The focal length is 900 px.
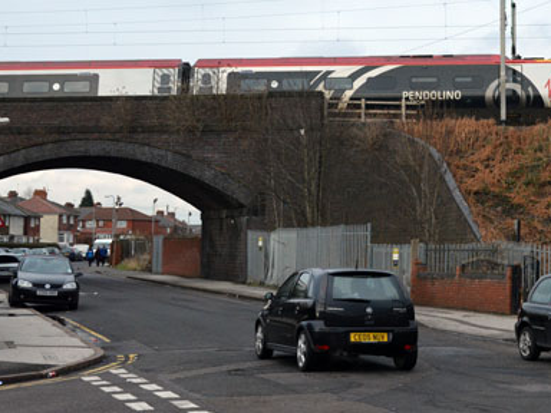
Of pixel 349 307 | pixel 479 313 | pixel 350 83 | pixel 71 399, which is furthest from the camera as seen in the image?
pixel 350 83

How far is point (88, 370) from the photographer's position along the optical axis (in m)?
12.7

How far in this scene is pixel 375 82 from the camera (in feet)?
127

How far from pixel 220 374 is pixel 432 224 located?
69.4 ft

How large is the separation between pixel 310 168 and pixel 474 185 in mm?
7048

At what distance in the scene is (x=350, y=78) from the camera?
128 ft

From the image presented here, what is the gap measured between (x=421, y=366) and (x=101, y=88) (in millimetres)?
30595

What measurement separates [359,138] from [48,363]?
25423 mm

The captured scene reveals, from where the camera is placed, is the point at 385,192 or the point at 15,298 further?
the point at 385,192

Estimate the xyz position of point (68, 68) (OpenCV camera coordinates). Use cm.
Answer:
(-933, -624, 4116)

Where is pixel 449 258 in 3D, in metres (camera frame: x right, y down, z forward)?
(4.88, 1.47, 24.90)

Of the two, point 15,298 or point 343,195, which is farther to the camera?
point 343,195

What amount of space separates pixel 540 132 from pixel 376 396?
27.7 meters

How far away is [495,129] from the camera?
118 feet

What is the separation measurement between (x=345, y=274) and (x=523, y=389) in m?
3.03

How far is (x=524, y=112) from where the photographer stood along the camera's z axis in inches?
1526

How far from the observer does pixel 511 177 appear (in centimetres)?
3376

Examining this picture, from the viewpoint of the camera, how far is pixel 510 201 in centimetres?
3225

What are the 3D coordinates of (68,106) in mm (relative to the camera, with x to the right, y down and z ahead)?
(-8751, -4219, 38620)

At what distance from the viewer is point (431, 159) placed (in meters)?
34.2

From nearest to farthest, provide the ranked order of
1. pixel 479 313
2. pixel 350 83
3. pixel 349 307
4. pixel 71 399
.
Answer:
pixel 71 399 < pixel 349 307 < pixel 479 313 < pixel 350 83

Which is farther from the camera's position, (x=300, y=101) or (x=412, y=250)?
(x=300, y=101)

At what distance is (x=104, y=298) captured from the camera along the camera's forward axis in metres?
29.7
